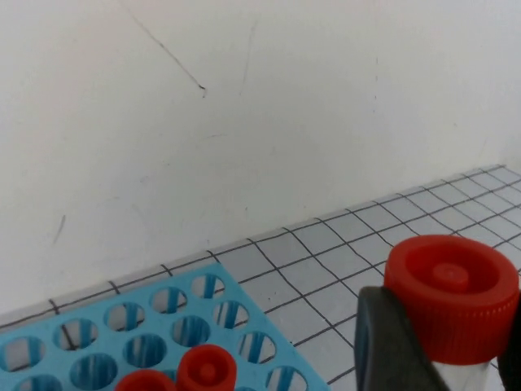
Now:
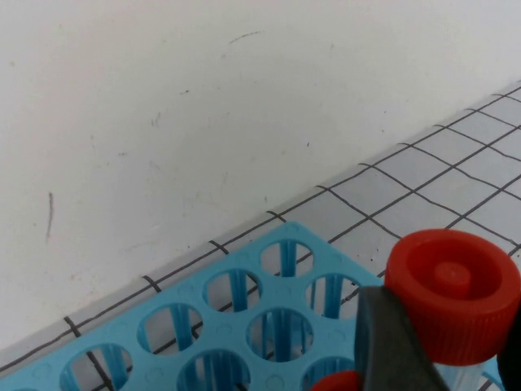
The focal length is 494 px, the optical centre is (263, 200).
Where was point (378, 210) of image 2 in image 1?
[284, 265]
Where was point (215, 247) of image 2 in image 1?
[164, 269]
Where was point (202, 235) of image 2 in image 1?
[156, 259]
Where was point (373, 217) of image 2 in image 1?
[279, 269]
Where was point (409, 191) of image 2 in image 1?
[310, 255]
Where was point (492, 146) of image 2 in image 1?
[379, 233]
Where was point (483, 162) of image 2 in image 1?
[368, 244]
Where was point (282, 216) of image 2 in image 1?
[217, 256]
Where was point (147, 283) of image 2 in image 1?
[111, 287]
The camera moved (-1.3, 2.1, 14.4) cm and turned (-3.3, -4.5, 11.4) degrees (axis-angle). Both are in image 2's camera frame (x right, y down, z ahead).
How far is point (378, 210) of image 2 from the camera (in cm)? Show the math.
Same point in image 1: (284, 265)
Lens distortion: small
Corrected for the turn = (284, 265) rotated by (3.3, 4.5, -11.4) degrees = (332, 227)
Parallax in x = 332 − 378 = -46 px
Pixels from centre = 332 − 263 = 69 px
Depth = (focal length × move right − pixels from centre × move ahead) / parallax = (494 × (-1.3) − 69 × 14.4) / (-46) = (-642.2 − 993.6) / (-46) = -1635.8 / (-46) = 35.6 cm
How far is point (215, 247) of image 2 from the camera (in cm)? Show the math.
Same point in image 1: (164, 269)
Lens distortion: small
Corrected for the turn = (164, 269) rotated by (3.3, 4.5, -11.4) degrees = (217, 254)
Parallax in y = 254 − 247 = 7 px, too small to triangulate
Estimated depth ≈ 33.4 cm
